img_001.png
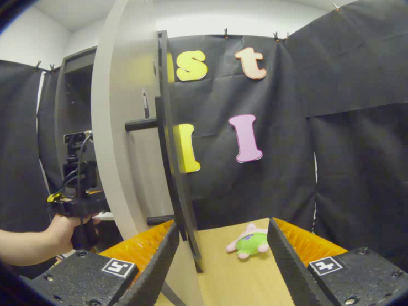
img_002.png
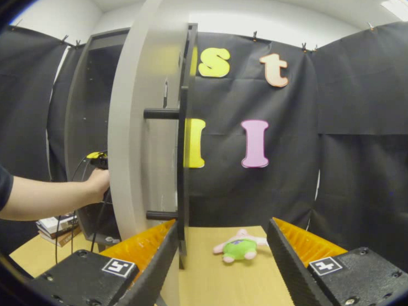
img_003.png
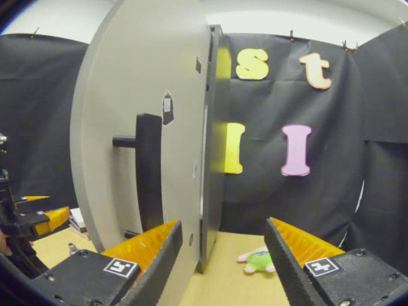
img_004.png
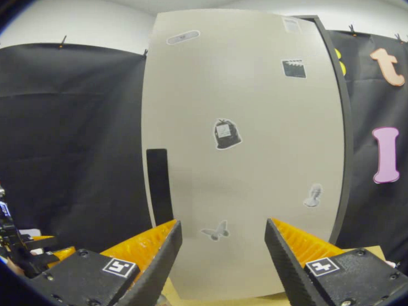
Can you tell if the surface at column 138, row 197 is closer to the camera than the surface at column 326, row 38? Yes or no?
No.
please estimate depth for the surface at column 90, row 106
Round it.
I'd say 0.79 meters.
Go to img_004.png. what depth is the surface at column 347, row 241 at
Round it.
0.49 meters or so.
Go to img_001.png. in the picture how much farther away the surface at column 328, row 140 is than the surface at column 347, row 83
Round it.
0.21 meters more distance.
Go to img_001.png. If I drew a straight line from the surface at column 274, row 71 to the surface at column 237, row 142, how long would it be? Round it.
It's about 0.50 meters.
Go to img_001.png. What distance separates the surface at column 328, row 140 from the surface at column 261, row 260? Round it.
Roughly 0.71 meters in a straight line.
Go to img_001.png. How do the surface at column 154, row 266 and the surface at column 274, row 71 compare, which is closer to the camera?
The surface at column 154, row 266, by the look of it.
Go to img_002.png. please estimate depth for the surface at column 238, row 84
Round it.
0.79 meters.
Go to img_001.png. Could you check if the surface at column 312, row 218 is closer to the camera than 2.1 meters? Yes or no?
Yes.
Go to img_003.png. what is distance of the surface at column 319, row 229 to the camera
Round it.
About 0.68 meters from the camera.
